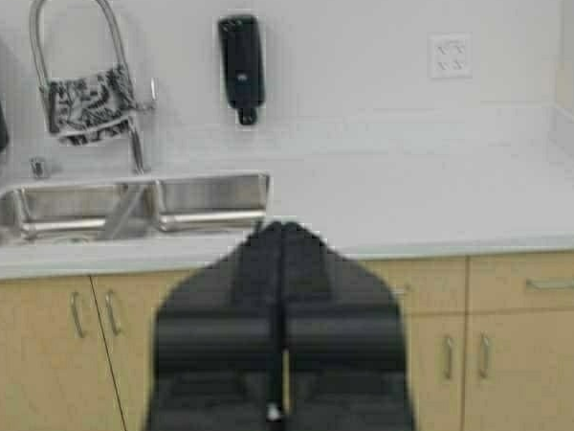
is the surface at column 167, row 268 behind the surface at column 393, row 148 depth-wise No.
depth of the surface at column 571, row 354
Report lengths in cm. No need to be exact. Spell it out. One hundred twenty-five centimetres.
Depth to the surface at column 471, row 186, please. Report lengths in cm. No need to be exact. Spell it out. One hundred thirty-six centimetres.
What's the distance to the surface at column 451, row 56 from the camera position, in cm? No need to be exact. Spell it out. One hundred fifty-four centimetres.
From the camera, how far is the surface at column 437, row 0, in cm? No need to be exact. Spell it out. One hundred forty-nine centimetres.
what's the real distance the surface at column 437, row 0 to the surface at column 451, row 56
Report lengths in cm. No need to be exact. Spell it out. Fourteen centimetres.
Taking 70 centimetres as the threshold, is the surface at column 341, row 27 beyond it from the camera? Yes.
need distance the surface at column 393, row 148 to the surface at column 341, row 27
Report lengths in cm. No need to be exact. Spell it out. Thirty-five centimetres.
